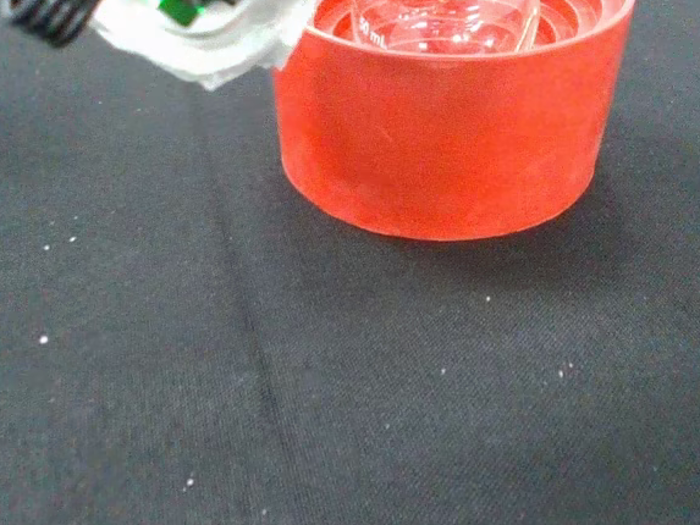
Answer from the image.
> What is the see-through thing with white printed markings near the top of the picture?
It looks like a piece of clear labware, such as a flask or beaker, with a volume marking in mL on it.
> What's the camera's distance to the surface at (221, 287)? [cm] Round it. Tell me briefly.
The depth is 18 cm.
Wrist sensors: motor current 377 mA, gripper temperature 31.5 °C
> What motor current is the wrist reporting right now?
The motor current reading is 377 mA.
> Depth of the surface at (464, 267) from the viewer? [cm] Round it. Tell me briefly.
18 cm or so.
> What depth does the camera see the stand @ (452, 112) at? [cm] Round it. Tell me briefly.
The stand @ (452, 112) sits about 17 cm away.
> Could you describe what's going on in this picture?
A round, bright red holder sits on a dark cloth scattered with a few white specks, and a clear container rests inside it. At the top left, part of something wrapped in a white material pokes into view, with a bit of green and a black coiled piece beside it.
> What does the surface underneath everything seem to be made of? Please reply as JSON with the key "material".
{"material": "woven fabric"}
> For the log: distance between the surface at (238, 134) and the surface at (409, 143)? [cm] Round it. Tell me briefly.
I'd say 8 cm.
